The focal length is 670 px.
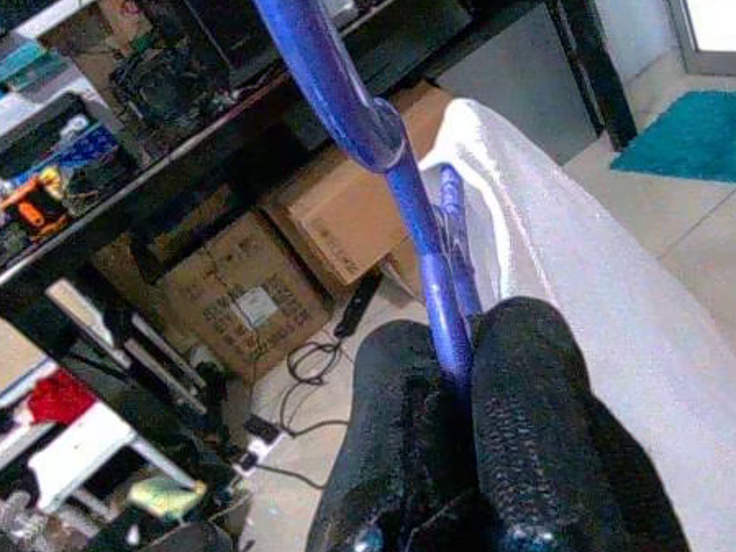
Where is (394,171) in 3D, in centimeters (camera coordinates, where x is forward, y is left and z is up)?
(8.7, -0.4, 1.4)

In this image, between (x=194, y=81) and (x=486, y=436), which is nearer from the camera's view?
(x=486, y=436)

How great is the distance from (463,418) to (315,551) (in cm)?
2.2

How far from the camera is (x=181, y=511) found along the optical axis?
1455mm

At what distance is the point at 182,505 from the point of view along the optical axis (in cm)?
146.3

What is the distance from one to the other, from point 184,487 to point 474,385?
1578mm

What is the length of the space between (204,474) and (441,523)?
1.595 metres

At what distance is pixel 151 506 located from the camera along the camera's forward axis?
1467 millimetres

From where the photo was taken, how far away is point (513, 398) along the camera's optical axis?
0.068 m

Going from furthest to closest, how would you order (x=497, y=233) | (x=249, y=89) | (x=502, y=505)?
1. (x=249, y=89)
2. (x=497, y=233)
3. (x=502, y=505)

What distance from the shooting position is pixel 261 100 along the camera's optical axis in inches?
50.56

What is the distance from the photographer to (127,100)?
1.469 m

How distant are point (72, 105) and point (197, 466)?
0.884 meters

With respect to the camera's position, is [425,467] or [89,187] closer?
[425,467]

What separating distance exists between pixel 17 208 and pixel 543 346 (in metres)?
1.357

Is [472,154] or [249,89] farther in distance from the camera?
[249,89]

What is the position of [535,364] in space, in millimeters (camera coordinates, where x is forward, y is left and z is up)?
(72, -19, -10)

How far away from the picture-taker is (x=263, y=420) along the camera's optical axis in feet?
5.344

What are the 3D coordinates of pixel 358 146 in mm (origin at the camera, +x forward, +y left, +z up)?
(76, 1, 15)

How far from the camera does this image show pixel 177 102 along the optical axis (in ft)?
4.646

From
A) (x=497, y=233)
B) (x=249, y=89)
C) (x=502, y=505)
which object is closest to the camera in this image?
(x=502, y=505)

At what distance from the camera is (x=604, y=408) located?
0.232 feet

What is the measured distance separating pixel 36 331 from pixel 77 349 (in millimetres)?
88
